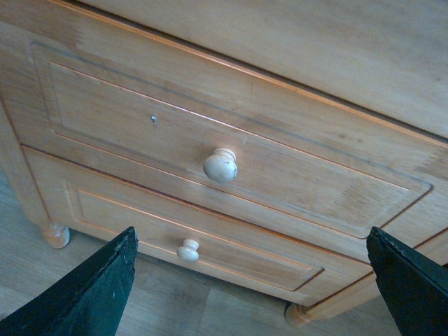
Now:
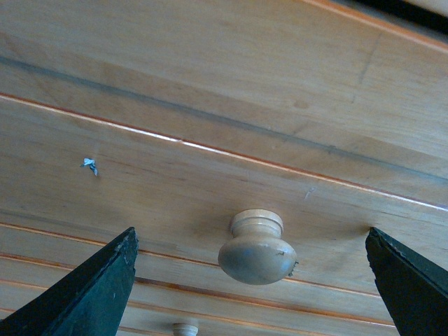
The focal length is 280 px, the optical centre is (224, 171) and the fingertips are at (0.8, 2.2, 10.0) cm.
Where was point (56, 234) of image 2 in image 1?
[129, 158]
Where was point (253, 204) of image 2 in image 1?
[221, 144]
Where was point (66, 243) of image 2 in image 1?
[131, 165]
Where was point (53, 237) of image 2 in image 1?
[127, 160]
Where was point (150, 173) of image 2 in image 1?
[177, 125]
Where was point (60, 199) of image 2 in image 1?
[136, 137]
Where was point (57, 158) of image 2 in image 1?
[140, 116]
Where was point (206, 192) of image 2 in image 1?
[201, 136]
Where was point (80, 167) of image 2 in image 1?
[149, 121]
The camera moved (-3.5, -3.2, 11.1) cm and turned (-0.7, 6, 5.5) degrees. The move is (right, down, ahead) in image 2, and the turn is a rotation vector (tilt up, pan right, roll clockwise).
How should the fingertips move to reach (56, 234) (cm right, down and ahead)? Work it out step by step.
Same point in image 1: (129, 158)
Lens distortion: small
Corrected for the turn = (129, 158) rotated by (0.7, -6, -5.5) degrees = (94, 165)
Shift in y = 165 - 234 = -69 px
Pixels from centre = 165 - 171 = -6 px
Depth = (focal length * move down - pixels from centre * move ahead) / shift = (280 * (-3.2) - (-6) * 11.1) / (-69) = (-896 - (-66.6)) / (-69) = -829.4 / (-69) = 12.0 cm
Right of the camera = (x - centre x) * depth / focal length = (56 - 224) * 12.0 / 280 = -7.2 cm
Down from the camera = (y - centre y) * depth / focal length = (234 - 171) * 12.0 / 280 = 2.7 cm
Offset = (right, down, depth) - fingertips = (-7.2, 2.7, 12.0) - (0.8, 2.2, 10.0) = (-8.0, 0.5, 2.0) cm
Between the fingers? no
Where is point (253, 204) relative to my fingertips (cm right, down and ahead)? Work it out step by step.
Same point in image 1: (221, 144)
Lens distortion: small
Corrected for the turn = (221, 144) rotated by (0.7, -6, -5.5) degrees = (189, 142)
Shift in x = 189 - 253 = -64 px
Pixels from centre = 189 - 224 = -35 px
Depth = (focal length * move right - pixels from centre * move ahead) / shift = (280 * (-3.5) - (-35) * 11.1) / (-64) = (-980 - (-388.5)) / (-64) = -591.5 / (-64) = 9.2 cm
Right of the camera = (x - centre x) * depth / focal length = (253 - 224) * 9.2 / 280 = 1.0 cm
Down from the camera = (y - centre y) * depth / focal length = (204 - 171) * 9.2 / 280 = 1.1 cm
Offset = (right, down, depth) - fingertips = (1.0, 1.1, 9.2) - (0.8, 2.2, 10.0) = (0.2, -1.1, -0.8) cm
Between the fingers? maybe
